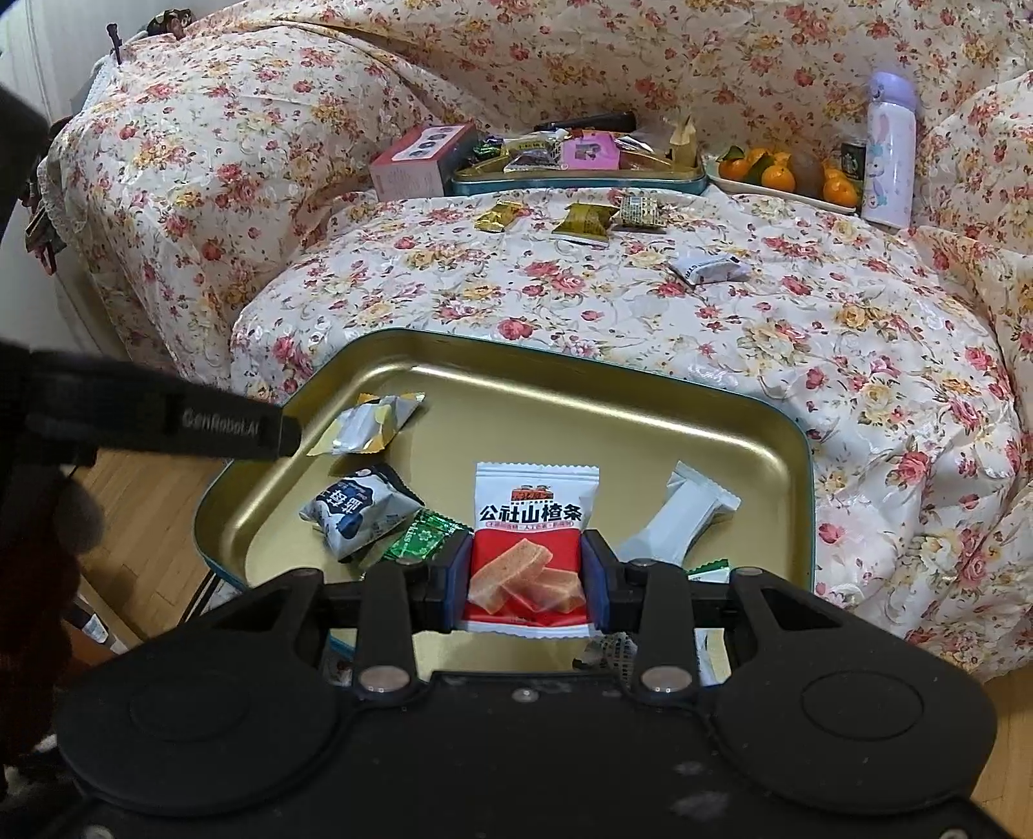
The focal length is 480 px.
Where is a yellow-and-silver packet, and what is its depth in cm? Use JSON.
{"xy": [372, 426], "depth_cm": 28.5}
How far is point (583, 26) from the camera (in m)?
0.461
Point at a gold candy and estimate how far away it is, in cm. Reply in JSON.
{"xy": [498, 215], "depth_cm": 46.0}
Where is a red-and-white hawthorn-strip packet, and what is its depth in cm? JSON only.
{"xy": [536, 517], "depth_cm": 14.7}
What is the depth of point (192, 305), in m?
0.407
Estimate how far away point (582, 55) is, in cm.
50.1
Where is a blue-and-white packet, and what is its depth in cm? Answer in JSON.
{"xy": [356, 510], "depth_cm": 23.0}
